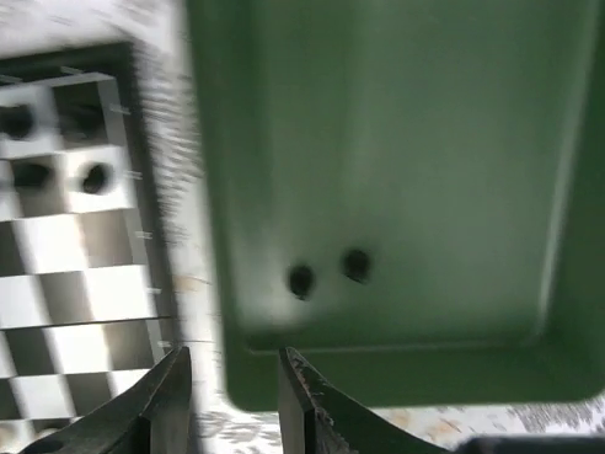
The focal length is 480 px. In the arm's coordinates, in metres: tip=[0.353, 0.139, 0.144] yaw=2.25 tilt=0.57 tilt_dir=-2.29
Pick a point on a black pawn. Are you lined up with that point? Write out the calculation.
Black pawn: pixel (300, 276)
Where the gripper would land: (257, 263)
Gap right in the image: about 0.024 m
Gap up in the image: about -0.007 m
Image right, in the arm's axes = (cos(yaw), sin(yaw)) = (cos(2.25), sin(2.25)) = (-0.628, 0.778)
Image up, in the arm's axes = (-sin(yaw), cos(yaw)) = (-0.778, -0.628)
Move = gap right * image right + gap up * image up = 0.024 * (-0.628, 0.778) + (-0.007) * (-0.778, -0.628) = (-0.010, 0.023) m
New position = tip + move = (0.353, 0.139) + (-0.010, 0.023) = (0.343, 0.162) m
Length of the move = sqrt((-0.010)^2 + 0.023^2) = 0.025 m
Lined up (within 0.02 m)? 0.025 >= 0.02, so no
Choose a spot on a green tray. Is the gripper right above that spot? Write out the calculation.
Green tray: pixel (440, 138)
Where the gripper would land: (257, 263)
Gap right in the image: about 0.092 m
Gap up in the image: about 0.067 m
Image right, in the arm's axes = (cos(yaw), sin(yaw)) = (cos(2.25), sin(2.25)) = (-0.628, 0.778)
Image up, in the arm's axes = (-sin(yaw), cos(yaw)) = (-0.778, -0.628)
Move = gap right * image right + gap up * image up = 0.092 * (-0.628, 0.778) + 0.067 * (-0.778, -0.628) = (-0.110, 0.029) m
New position = tip + move = (0.353, 0.139) + (-0.110, 0.029) = (0.243, 0.168) m
Length of the move = sqrt((-0.110)^2 + 0.029^2) = 0.114 m
Lined up (within 0.02 m)? 0.114 >= 0.02, so no
